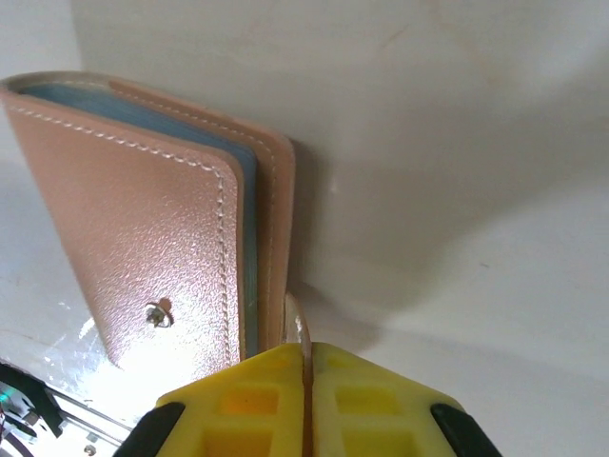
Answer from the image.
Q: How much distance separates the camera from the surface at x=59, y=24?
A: 9.5cm.
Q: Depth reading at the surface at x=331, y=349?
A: 8.5cm.
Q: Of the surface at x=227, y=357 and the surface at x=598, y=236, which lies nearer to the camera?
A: The surface at x=598, y=236.
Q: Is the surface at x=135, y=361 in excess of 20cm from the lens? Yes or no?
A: No.
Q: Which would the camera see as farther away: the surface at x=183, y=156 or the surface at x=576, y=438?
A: The surface at x=576, y=438.
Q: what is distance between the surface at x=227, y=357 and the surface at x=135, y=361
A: 5.0cm.
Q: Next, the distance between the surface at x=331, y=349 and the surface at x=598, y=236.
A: 5.8cm.
